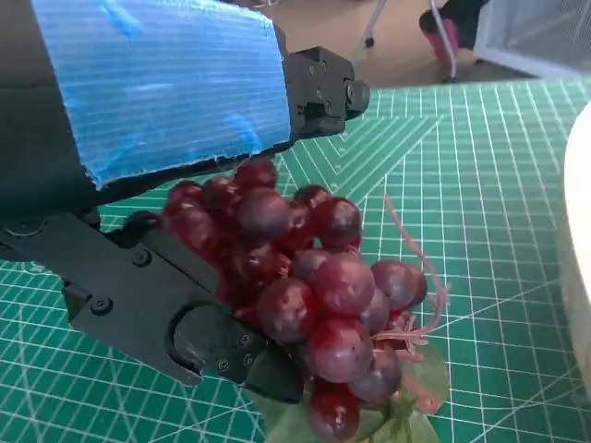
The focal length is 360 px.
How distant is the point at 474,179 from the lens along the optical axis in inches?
7.95

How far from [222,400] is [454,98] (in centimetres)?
25.2

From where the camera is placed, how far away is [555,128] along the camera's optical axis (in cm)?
22.0

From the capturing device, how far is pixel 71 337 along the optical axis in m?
0.177

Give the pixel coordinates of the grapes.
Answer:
[305,286]

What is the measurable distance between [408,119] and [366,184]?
75 millimetres

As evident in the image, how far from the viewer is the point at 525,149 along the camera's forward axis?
21.2cm

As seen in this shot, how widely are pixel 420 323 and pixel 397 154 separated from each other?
0.120m

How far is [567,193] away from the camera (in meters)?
0.100

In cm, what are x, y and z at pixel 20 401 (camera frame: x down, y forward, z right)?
(7.8, 15.8, -12.0)

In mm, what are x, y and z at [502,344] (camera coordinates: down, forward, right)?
(46, 136, 79)

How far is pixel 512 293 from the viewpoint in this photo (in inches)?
5.90

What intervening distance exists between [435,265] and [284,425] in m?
0.098

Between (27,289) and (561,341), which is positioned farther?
(27,289)

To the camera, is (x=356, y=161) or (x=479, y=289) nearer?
(x=479, y=289)

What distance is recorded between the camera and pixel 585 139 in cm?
11.4

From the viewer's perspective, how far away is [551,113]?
23.1 cm
